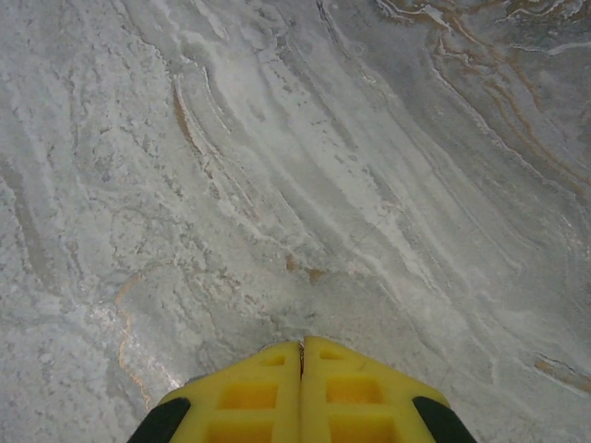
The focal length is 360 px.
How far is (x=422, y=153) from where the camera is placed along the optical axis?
4.26 inches

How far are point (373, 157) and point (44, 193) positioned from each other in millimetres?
102

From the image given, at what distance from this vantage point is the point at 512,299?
3.98 inches

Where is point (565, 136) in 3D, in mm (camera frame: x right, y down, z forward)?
(81, -26, 107)

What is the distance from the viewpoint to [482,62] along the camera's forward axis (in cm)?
11.2

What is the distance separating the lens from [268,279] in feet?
0.343

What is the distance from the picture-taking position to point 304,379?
7.0 centimetres

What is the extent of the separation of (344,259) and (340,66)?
6.0 centimetres

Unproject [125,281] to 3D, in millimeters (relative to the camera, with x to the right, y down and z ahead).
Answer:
(-51, 18, 106)

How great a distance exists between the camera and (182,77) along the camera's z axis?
0.376ft

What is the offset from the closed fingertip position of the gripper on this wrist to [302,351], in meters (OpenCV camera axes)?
(0.000, -0.005, -0.009)

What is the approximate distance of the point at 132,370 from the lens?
102 millimetres

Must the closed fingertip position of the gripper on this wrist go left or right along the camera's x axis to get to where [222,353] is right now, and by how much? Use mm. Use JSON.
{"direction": "left", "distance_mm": 22}

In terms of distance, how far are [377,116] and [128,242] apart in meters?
0.084

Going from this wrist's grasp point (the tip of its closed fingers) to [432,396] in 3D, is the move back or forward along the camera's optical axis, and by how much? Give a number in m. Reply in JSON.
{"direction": "back", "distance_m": 0.030}

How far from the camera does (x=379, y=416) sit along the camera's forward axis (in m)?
0.058

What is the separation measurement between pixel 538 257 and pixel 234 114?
0.100m

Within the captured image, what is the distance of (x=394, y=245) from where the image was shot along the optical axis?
10.5cm

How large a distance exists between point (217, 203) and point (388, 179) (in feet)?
0.169

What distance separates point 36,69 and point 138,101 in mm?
37

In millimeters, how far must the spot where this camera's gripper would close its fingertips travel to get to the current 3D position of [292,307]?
15

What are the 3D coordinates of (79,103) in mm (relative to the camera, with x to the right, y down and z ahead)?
(-70, -38, 115)
